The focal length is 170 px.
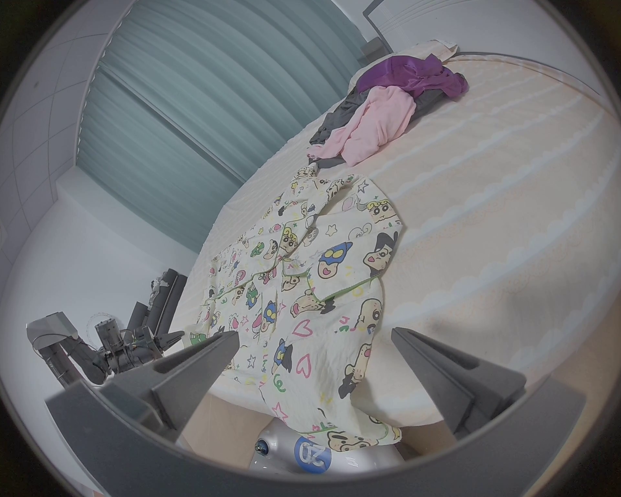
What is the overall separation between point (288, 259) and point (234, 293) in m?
0.190

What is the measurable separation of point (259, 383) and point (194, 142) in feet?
6.452

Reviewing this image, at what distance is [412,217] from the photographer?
184mm

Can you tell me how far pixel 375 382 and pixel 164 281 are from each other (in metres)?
2.746

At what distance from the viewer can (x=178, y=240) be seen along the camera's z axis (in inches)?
85.92

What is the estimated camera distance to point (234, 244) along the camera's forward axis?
541 millimetres

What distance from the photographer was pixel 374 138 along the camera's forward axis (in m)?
0.282

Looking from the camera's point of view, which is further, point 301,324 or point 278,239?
point 278,239

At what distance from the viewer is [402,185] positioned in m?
0.218

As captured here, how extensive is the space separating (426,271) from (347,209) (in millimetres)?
156

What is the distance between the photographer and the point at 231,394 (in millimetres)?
227

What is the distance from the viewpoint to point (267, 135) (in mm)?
1339

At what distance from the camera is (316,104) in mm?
1164

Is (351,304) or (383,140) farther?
(383,140)

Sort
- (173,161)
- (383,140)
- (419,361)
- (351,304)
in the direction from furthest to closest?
(173,161)
(383,140)
(351,304)
(419,361)

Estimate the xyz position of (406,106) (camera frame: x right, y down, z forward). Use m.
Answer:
(0.192, -0.284, 0.246)

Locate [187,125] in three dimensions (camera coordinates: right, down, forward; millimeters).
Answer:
(-1166, -1164, 1152)

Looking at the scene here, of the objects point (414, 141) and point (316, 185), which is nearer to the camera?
point (414, 141)

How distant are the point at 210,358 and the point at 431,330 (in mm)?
159

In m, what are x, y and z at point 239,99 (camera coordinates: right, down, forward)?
(-0.605, -1.270, 1.086)

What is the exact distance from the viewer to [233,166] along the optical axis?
1.537 metres

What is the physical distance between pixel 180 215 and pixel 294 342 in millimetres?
2459

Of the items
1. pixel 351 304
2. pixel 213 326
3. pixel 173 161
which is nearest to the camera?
pixel 351 304
